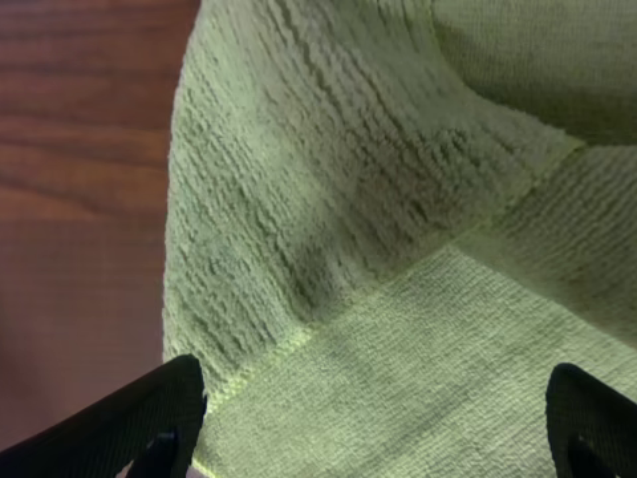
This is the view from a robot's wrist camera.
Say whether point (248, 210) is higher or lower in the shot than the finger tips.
higher
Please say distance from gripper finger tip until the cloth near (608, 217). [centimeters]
6.7 centimetres
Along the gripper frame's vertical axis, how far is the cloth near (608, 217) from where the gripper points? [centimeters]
up 3.5 centimetres
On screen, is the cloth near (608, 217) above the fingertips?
yes
